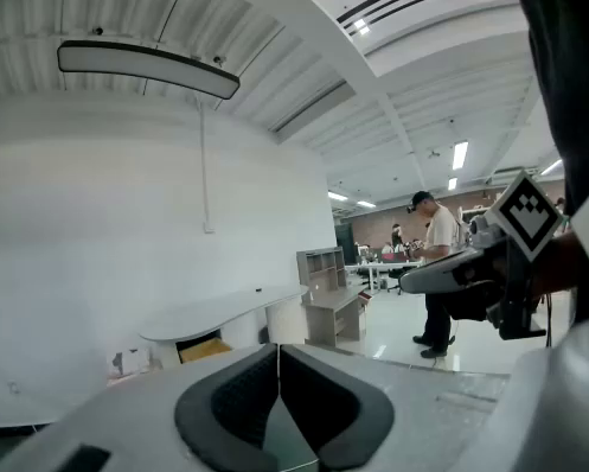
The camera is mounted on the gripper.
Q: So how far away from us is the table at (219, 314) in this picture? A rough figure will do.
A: Approximately 0.9 metres
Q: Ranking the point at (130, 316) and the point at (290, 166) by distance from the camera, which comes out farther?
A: The point at (290, 166)
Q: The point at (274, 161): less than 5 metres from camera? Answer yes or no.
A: Yes
